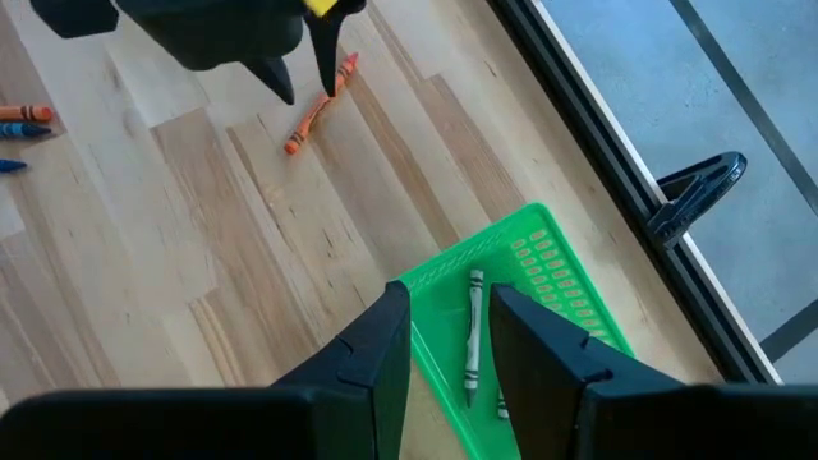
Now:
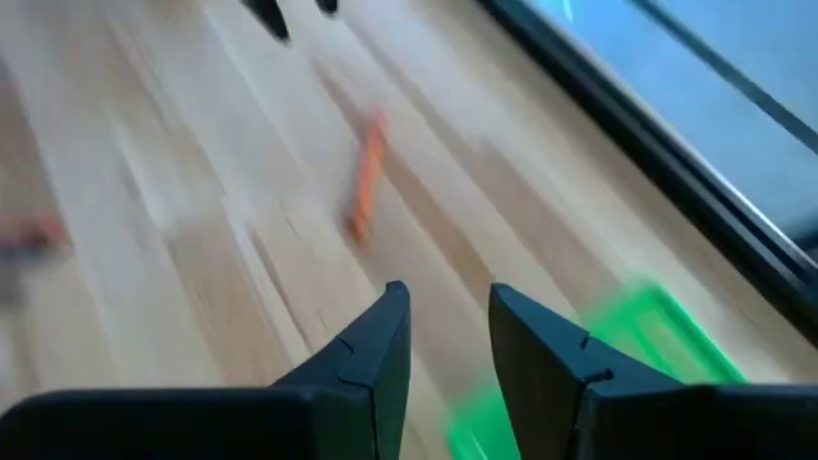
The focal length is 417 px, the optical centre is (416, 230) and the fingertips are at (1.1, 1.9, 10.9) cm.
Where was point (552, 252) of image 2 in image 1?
[481, 178]
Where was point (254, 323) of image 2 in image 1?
[235, 208]
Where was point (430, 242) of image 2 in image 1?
[381, 152]
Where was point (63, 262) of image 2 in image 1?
[59, 146]
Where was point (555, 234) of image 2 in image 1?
[484, 162]
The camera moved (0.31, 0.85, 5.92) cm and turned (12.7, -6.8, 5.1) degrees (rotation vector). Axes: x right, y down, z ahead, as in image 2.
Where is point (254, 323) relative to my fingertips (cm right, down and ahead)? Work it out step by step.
Match in image 1: (235, 208)
Lens distortion: small
With the camera's turn undone = (235, 208) rotated by (-12.7, 6.8, -5.1) degrees = (292, 314)
Shift in x = 292 - 254 = 38 px
Pixels from centre = 292 - 416 = -124 px
Depth = (focal length * move right - pixels from centre * move ahead) / shift = (417 * 0.31 - (-124) * 5.92) / 38 = (129.27 - (-734.08)) / 38 = 863.35 / 38 = 22.7 cm
Right of the camera = (x - centre x) * depth / focal length = (254 - 416) * 22.7 / 417 = -8.8 cm
Down from the camera = (y - centre y) * depth / focal length = (323 - 230) * 22.7 / 417 = 5.1 cm
From the fingertips = (right, down, depth) - fingertips = (-8.8, 5.1, 22.7) - (1.1, 1.9, 10.9) = (-9.9, 3.2, 11.8) cm
If I closed now, would that point be between the fingertips? no
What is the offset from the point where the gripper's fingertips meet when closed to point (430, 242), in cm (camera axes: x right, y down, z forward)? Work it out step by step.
Match in image 1: (381, 152)
Lens distortion: small
With the camera's turn undone = (381, 152) rotated by (-12.7, 6.8, -5.1) degrees = (428, 247)
Shift in y = 247 - 242 = 5 px, too small to triangulate
Estimated depth: about 24.5 cm
Right of the camera = (x - centre x) * depth / focal length = (430 - 416) * 24.5 / 417 = 0.8 cm
Down from the camera = (y - centre y) * depth / focal length = (242 - 230) * 24.5 / 417 = 0.7 cm
From the fingertips = (right, down, depth) - fingertips = (0.8, 0.7, 24.5) - (1.1, 1.9, 10.9) = (-0.3, -1.2, 13.6) cm
If I closed now, would that point be between the fingertips? no
